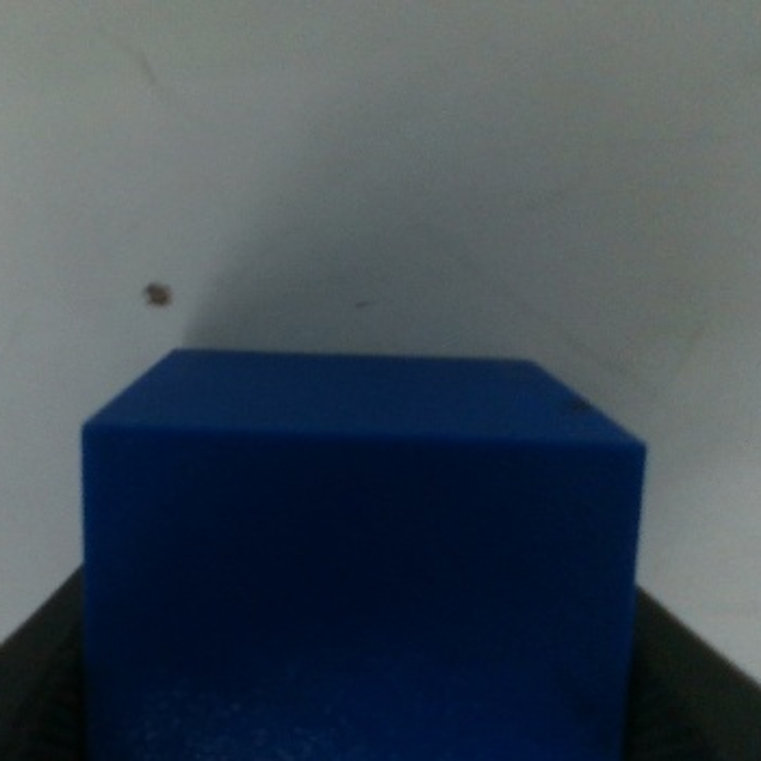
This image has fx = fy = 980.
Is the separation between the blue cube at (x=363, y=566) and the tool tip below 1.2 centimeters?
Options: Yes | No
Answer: No
